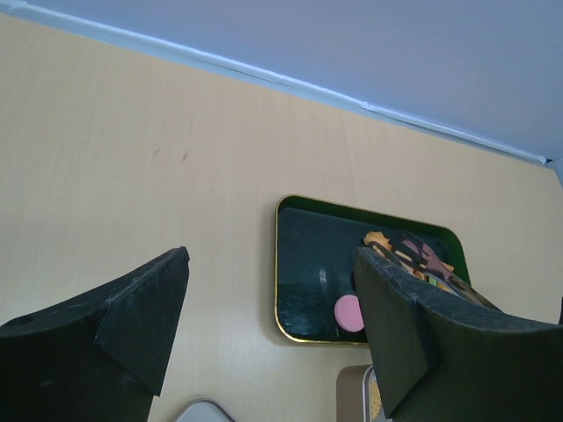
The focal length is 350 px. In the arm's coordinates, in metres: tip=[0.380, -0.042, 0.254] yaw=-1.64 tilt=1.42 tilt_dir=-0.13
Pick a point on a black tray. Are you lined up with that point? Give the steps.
Black tray: pixel (319, 233)
Where the gripper would land if lowered straight down: (186, 342)
Error right in the picture ≈ 0.153 m
Error up in the picture ≈ 0.147 m
Picture right, in the arm's axes = (cos(yaw), sin(yaw)) = (cos(-1.64), sin(-1.64)) = (-0.069, -0.998)
Picture up, in the arm's axes = (-sin(yaw), cos(yaw)) = (0.998, -0.069)
Move = error right × picture right + error up × picture up = 0.153 × (-0.069, -0.998) + 0.147 × (0.998, -0.069) = (0.136, -0.163) m
New position = tip + move = (0.380, -0.042) + (0.136, -0.163) = (0.516, -0.205) m
Length of the move = √(0.136² + (-0.163)²) = 0.212 m
Lined up (within 0.02 m)? 0.212 ≥ 0.02, so no
